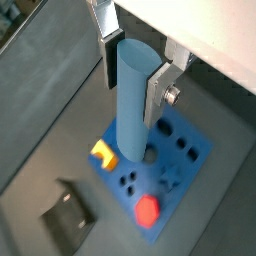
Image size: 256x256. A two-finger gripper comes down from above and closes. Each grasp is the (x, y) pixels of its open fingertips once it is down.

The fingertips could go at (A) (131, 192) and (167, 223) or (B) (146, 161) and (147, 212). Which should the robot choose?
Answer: A

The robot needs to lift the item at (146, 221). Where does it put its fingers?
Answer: [[140, 191], [157, 228]]

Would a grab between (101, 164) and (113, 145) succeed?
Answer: Yes

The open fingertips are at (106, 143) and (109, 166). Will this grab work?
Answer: No

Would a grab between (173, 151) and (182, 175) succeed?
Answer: No

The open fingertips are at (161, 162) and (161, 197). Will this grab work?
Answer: No

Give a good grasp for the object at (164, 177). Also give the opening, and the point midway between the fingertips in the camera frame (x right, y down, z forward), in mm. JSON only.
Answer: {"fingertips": [[163, 166], [176, 192]], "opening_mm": 50, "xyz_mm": [102, 87, 351]}

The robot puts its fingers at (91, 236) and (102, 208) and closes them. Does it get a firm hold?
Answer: No

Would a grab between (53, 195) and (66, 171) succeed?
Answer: No

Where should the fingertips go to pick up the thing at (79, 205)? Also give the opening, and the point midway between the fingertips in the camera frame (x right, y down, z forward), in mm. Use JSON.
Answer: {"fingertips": [[70, 207], [84, 188]], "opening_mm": 53, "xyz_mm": [-131, 146, 430]}

